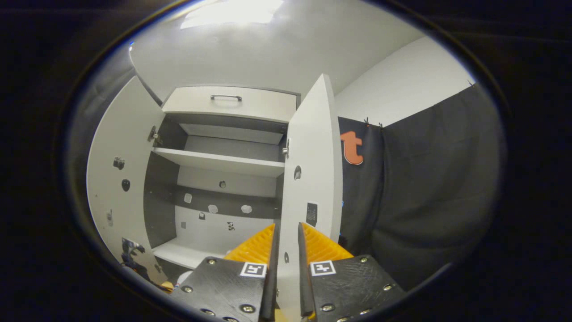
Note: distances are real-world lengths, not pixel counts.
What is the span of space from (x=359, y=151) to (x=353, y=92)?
3.931ft

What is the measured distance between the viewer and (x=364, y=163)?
2.741ft

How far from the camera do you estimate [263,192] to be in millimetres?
616

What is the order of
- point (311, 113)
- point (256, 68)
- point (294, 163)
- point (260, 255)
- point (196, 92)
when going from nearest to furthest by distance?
point (260, 255), point (311, 113), point (294, 163), point (196, 92), point (256, 68)

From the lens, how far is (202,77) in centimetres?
140.5

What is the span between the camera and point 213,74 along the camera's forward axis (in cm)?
141.5

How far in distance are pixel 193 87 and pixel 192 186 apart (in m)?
0.477

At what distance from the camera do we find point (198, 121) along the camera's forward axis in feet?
1.367

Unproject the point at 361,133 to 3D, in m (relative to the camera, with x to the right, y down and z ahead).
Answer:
(0.528, -0.242, 0.904)

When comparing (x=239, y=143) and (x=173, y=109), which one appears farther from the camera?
(x=239, y=143)

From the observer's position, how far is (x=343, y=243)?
70.0 cm

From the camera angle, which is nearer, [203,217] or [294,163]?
[294,163]

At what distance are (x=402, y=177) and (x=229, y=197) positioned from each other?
38.48 inches

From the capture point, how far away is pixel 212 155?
379mm

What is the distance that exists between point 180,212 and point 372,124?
1579 millimetres

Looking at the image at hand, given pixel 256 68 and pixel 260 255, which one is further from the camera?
pixel 256 68

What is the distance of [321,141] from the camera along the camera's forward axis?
7.66 inches

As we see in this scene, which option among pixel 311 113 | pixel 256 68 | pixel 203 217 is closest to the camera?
pixel 311 113

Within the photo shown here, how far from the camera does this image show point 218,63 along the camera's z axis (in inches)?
48.73

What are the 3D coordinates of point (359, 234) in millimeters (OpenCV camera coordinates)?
(449, 495, 716)

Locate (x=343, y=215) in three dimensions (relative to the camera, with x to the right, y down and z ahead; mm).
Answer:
(331, 345, 747)

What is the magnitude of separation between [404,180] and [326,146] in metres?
0.832

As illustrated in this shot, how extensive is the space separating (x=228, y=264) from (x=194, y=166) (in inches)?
22.99
